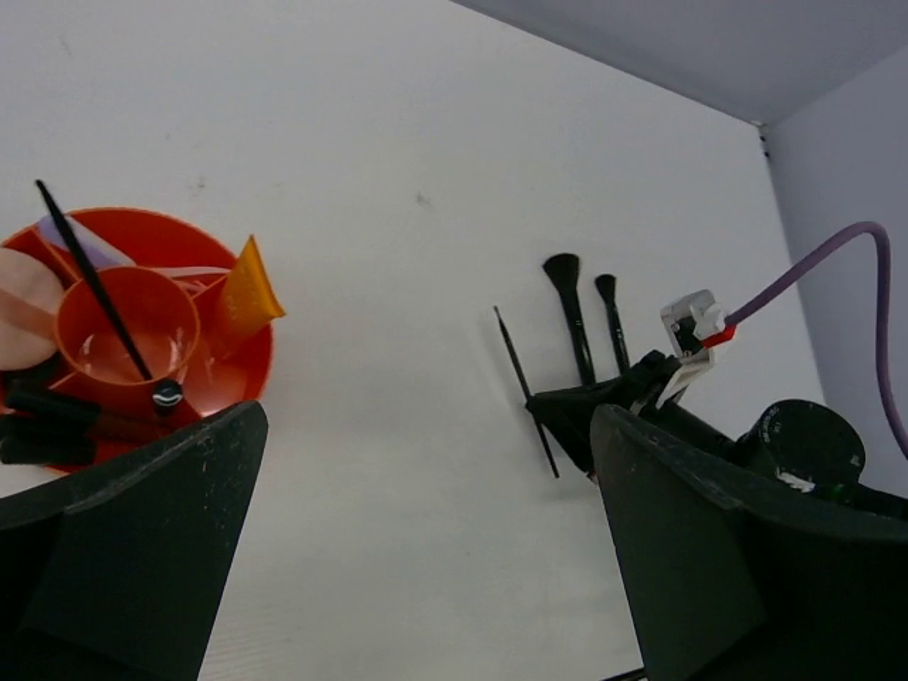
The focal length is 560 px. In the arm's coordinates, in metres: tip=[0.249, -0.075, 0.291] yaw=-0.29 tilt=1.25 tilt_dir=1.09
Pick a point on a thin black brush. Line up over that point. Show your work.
Thin black brush: pixel (92, 284)
Where the gripper would land: (240, 481)
Gap right in the image ≈ -0.096 m
Gap up in the image ≈ 0.078 m
Image right, in the arm's axes = (cos(yaw), sin(yaw)) = (cos(-0.29), sin(-0.29)) = (0.958, -0.286)
Image up, in the arm's axes = (-sin(yaw), cos(yaw)) = (0.286, 0.958)
Move = gap right × image right + gap up × image up = -0.096 × (0.958, -0.286) + 0.078 × (0.286, 0.958) = (-0.070, 0.102) m
New position = tip + move = (0.249, -0.075) + (-0.070, 0.102) = (0.179, 0.027) m
Length of the move = √((-0.070)² + 0.102²) = 0.124 m
Lined up before the move (within 0.02 m)? 0.124 ≥ 0.02, so no
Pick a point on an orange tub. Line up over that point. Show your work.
Orange tub: pixel (234, 383)
Where the gripper would land: (240, 481)
Gap right in the image ≈ -0.015 m
Gap up in the image ≈ 0.060 m
Image right, in the arm's axes = (cos(yaw), sin(yaw)) = (cos(-0.29), sin(-0.29)) = (0.958, -0.286)
Image up, in the arm's axes = (-sin(yaw), cos(yaw)) = (0.286, 0.958)
Move = gap right × image right + gap up × image up = -0.015 × (0.958, -0.286) + 0.060 × (0.286, 0.958) = (0.003, 0.062) m
New position = tip + move = (0.249, -0.075) + (0.003, 0.062) = (0.252, -0.013) m
Length of the move = √(0.003² + 0.062²) = 0.062 m
Lined up before the move (within 0.02 m)? 0.062 ≥ 0.02, so no
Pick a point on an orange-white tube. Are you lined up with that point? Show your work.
Orange-white tube: pixel (244, 291)
Where the gripper would land: (240, 481)
Gap right in the image ≈ -0.029 m
Gap up in the image ≈ 0.087 m
Image right, in the arm's axes = (cos(yaw), sin(yaw)) = (cos(-0.29), sin(-0.29)) = (0.958, -0.286)
Image up, in the arm's axes = (-sin(yaw), cos(yaw)) = (0.286, 0.958)
Move = gap right × image right + gap up × image up = -0.029 × (0.958, -0.286) + 0.087 × (0.286, 0.958) = (-0.003, 0.092) m
New position = tip + move = (0.249, -0.075) + (-0.003, 0.092) = (0.246, 0.017) m
Length of the move = √((-0.003)² + 0.092²) = 0.092 m
Lined up (within 0.02 m)? 0.092 ≥ 0.02, so no
